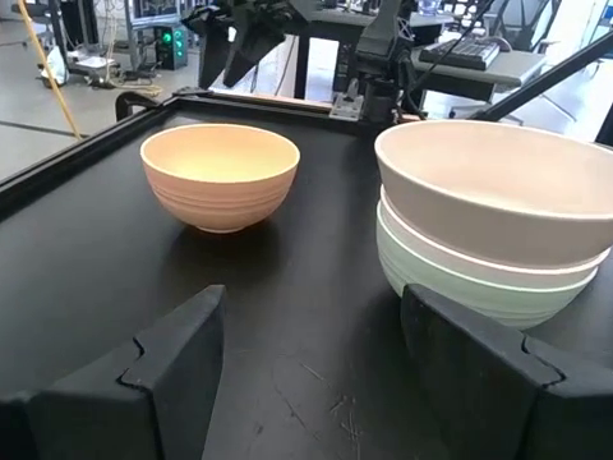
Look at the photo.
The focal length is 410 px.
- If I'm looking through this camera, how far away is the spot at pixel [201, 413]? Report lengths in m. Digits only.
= 0.081
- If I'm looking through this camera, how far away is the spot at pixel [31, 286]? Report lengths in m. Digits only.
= 0.314
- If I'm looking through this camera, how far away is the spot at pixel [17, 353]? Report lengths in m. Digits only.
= 0.260
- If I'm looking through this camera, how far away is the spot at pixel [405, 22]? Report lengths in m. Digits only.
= 0.656
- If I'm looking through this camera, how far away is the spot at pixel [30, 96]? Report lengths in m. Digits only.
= 3.285
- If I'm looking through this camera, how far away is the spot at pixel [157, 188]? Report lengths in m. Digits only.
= 0.349
